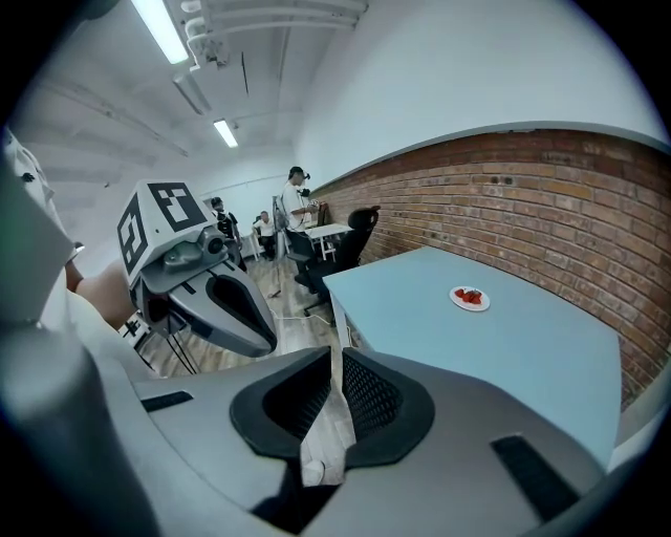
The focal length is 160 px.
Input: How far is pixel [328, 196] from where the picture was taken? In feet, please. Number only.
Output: 9.0
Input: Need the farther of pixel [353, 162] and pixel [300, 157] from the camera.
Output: pixel [300, 157]
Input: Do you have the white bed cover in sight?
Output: Nope.
